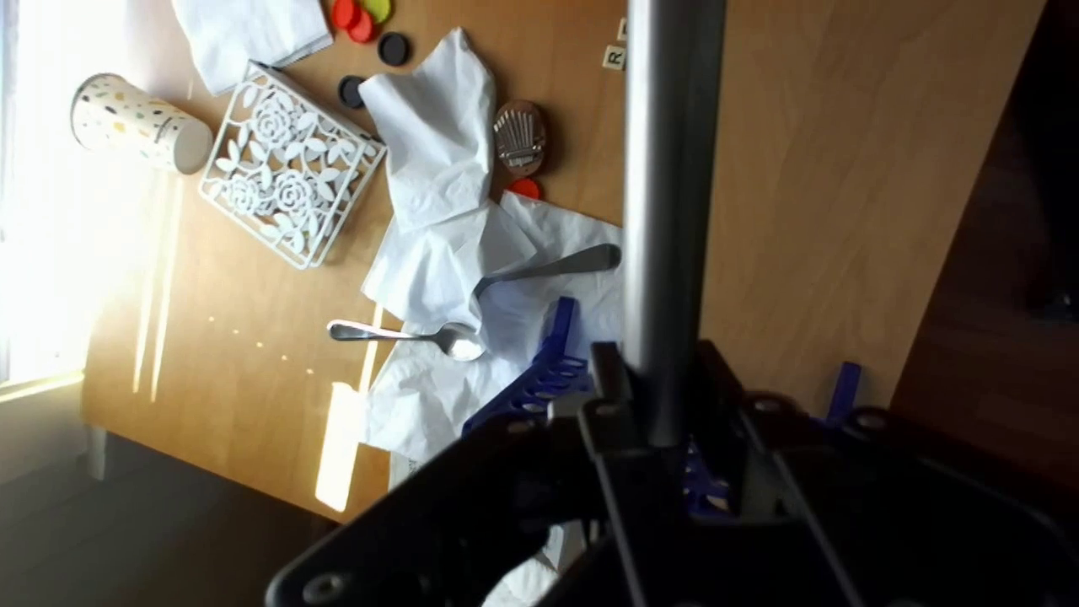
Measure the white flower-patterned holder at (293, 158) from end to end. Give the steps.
Physical size ≈ 15.7 cm
Endpoints: (222, 123), (348, 212)
Size in pixels = √((348 - 222)² + (212 - 123)²) = 154 px
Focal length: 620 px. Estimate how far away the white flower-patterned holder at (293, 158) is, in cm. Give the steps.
Distance from the camera = focal length · physical size / size in pixels = 620 · 15.7 / 154 = 63.2 cm
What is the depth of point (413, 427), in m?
0.618
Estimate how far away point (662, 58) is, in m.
0.118
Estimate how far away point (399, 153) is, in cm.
61.9
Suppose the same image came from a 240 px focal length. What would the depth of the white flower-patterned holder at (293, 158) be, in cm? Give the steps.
Distance from the camera = focal length · physical size / size in pixels = 240 · 15.7 / 154 = 24.5 cm
